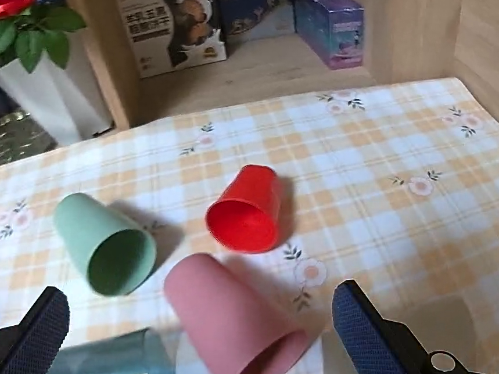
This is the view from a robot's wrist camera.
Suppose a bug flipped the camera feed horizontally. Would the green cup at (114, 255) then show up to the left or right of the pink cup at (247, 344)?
right
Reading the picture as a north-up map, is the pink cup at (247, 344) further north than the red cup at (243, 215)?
no
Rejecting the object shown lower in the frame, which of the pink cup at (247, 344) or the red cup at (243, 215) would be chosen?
the red cup
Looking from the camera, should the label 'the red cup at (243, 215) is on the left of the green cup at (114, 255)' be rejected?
yes
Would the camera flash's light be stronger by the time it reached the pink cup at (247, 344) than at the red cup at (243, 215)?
yes
